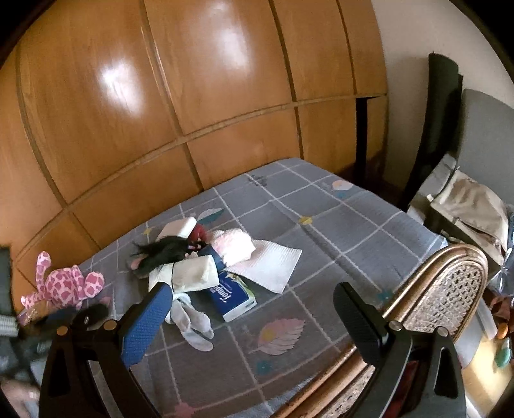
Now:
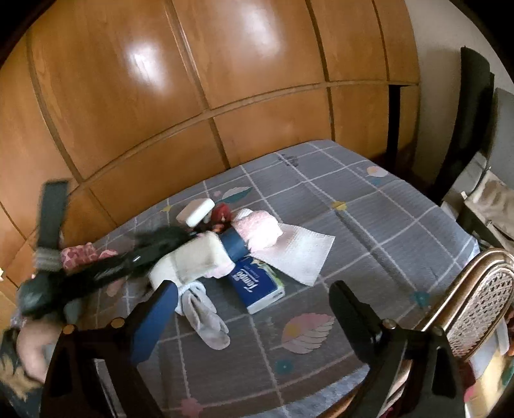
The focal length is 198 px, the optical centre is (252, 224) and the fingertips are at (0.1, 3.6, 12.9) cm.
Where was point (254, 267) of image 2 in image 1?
[228, 280]
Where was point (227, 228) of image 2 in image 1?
[204, 246]
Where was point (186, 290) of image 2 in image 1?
[176, 299]
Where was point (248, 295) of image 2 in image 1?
[223, 305]
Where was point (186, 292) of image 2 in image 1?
[175, 301]
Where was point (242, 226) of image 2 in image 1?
[217, 243]
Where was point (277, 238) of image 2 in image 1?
[251, 252]
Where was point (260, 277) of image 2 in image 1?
[233, 289]
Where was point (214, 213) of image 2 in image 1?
[192, 233]
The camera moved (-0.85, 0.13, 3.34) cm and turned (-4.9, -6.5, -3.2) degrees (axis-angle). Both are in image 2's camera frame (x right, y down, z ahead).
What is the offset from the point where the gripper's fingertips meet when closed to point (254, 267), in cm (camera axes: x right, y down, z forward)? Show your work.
Same point in image 1: (228, 280)
Lens distortion: small
Corrected for the turn = (228, 280) rotated by (4.9, 6.5, 3.2) degrees = (248, 261)
Parallax in x = 248 − 254 = -6 px, too small to triangulate
Estimated depth ≈ 25.5 cm
Right of the camera = (x − centre x) × depth ÷ focal length = (254 − 252) × 25.5 ÷ 198 = 0.3 cm
Down from the camera = (y − centre y) × depth ÷ focal length = (267 − 224) × 25.5 ÷ 198 = 5.5 cm
Offset = (right, down, depth) − fingertips = (0.3, 5.5, 25.5) − (0.1, 3.6, 12.9) = (0.2, 1.9, 12.6) cm
Would the fingertips close on that exact spot? no
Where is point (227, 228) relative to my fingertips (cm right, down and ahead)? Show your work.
Same point in image 1: (204, 246)
Lens distortion: small
Corrected for the turn = (204, 246) rotated by (4.9, 6.5, 3.2) degrees = (227, 227)
Parallax in y = 227 − 228 = -1 px, too small to triangulate
Estimated depth ≈ 29.4 cm
Right of the camera = (x − centre x) × depth ÷ focal length = (227 − 252) × 29.4 ÷ 198 = -3.7 cm
Down from the camera = (y − centre y) × depth ÷ focal length = (228 − 224) × 29.4 ÷ 198 = 0.6 cm
Offset = (right, down, depth) − fingertips = (-3.7, 0.6, 29.4) − (0.1, 3.6, 12.9) = (-3.8, -3.0, 16.5) cm
Would the fingertips close on that exact spot? no
